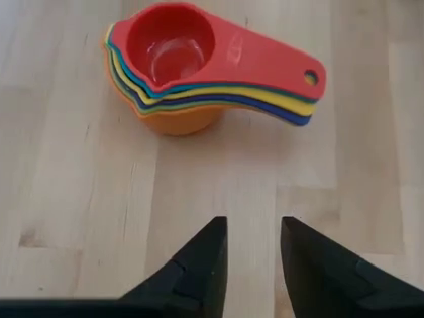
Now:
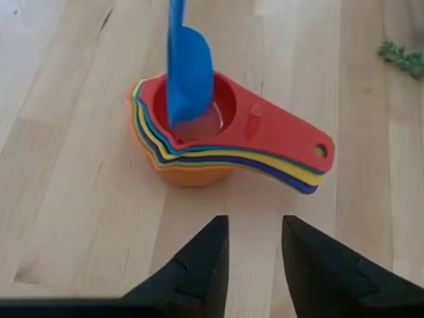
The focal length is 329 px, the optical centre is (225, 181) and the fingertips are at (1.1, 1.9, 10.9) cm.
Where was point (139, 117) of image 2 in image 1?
[115, 64]
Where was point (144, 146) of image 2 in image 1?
[124, 95]
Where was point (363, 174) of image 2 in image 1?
[362, 101]
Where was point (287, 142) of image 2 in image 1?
[273, 72]
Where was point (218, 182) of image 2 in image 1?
[210, 126]
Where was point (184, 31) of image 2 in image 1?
out of view
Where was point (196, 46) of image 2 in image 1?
out of view
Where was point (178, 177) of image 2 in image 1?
[165, 125]
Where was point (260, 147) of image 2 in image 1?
[246, 80]
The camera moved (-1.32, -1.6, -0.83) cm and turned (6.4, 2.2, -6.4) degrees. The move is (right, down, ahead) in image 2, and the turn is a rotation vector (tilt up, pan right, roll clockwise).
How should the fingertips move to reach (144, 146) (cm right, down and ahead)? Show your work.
Match in image 1: (124, 95)
Lens distortion: small
With the camera's turn undone = (124, 95) rotated by (-6.4, -2.2, 6.4) degrees = (121, 121)
Disparity in y = 121 − 146 = -25 px
Pixels from centre = 121 − 181 = -60 px
Depth = (focal length × move down − pixels from centre × move ahead) ÷ disparity = (329 × (-1.6) − (-60) × (-0.83)) ÷ (-25) = (-526.4 − 49.8) ÷ (-25) = -576.2 ÷ (-25) = 23.0 cm
Right of the camera = (x − centre x) × depth ÷ focal length = (144 − 225) × 23.0 ÷ 329 = -5.7 cm
Down from the camera = (y − centre y) × depth ÷ focal length = (146 − 181) × 23.0 ÷ 329 = -2.4 cm
From the fingertips = (right, down, depth) − fingertips = (-5.7, -2.4, 23.0) − (1.1, 1.9, 10.9) = (-6.8, -4.3, 12.1) cm
Would closing now pinch that exact spot? no
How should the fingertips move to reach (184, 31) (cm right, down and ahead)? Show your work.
Match in image 1: out of view, so can't triangulate
Depth by eye ≈ 16.7 cm
Right of the camera = (x − centre x) × depth ÷ focal length = (184 − 225) × 16.7 ÷ 329 = -2.1 cm
Down from the camera = (y − centre y) × depth ÷ focal length = (31 − 181) × 16.7 ÷ 329 = -7.6 cm
From the fingertips = (right, down, depth) − fingertips = (-2.1, -7.6, 16.7) − (1.1, 1.9, 10.9) = (-3.2, -9.5, 5.8) cm
Would closing now pinch that exact spot? no
